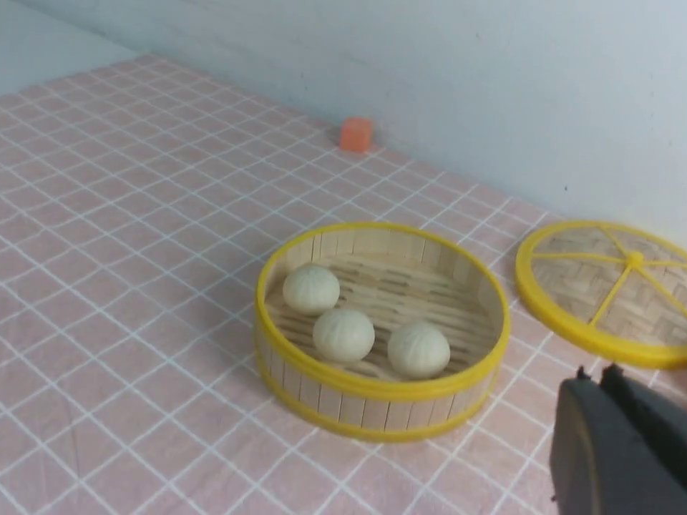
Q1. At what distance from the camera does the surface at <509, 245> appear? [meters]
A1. I'd say 0.747 m.

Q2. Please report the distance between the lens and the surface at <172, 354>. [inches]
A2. 22.8 in, roughly.

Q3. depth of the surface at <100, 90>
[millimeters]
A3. It's about 1014 mm away.

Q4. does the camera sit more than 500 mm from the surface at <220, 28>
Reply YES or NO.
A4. YES

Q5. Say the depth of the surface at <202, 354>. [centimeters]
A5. The camera is 58.1 cm from the surface at <202, 354>.

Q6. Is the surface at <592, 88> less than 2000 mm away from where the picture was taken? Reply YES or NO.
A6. YES

